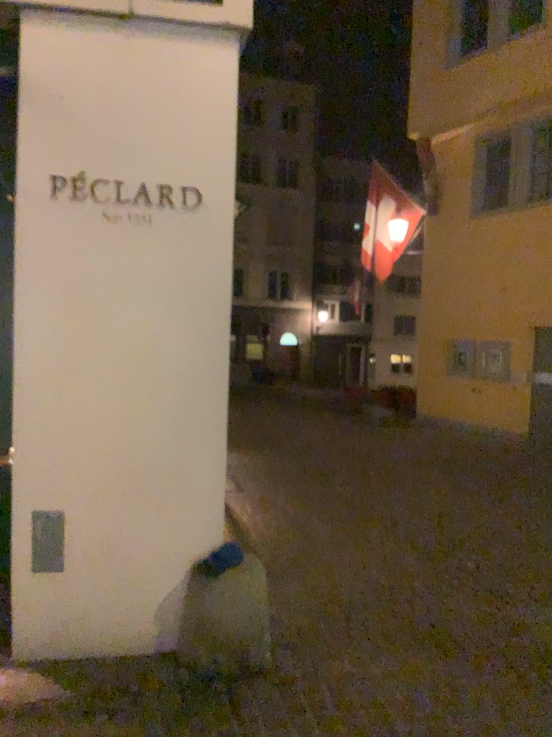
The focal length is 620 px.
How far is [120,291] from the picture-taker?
295cm

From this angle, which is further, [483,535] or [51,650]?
[483,535]

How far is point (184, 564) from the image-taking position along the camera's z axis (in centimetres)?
307

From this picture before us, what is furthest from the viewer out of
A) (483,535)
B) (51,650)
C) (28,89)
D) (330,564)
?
(483,535)

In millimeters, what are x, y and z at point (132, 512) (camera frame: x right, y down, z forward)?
(-696, 741, 3020)

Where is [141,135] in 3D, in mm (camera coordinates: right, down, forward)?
(-633, -1061, 2920)

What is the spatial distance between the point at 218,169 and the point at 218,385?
104 centimetres

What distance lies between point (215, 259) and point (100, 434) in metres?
1.01

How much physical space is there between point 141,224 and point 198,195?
307 mm

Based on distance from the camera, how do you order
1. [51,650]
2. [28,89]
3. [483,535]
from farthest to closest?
[483,535], [51,650], [28,89]

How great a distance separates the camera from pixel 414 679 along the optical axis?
2951 millimetres

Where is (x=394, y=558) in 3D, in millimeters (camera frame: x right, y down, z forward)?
(849, 1412, 4414)

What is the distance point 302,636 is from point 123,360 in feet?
5.69

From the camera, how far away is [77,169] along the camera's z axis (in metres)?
2.88

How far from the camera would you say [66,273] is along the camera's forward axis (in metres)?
2.90

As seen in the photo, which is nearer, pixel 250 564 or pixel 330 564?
pixel 250 564

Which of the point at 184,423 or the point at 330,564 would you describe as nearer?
the point at 184,423

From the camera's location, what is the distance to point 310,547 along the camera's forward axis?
454 centimetres

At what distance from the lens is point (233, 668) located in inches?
114

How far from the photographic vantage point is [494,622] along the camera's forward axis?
3.64 meters

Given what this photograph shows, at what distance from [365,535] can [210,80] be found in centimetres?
341

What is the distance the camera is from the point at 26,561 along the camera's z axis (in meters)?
2.95

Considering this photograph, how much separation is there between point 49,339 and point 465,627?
9.11 ft
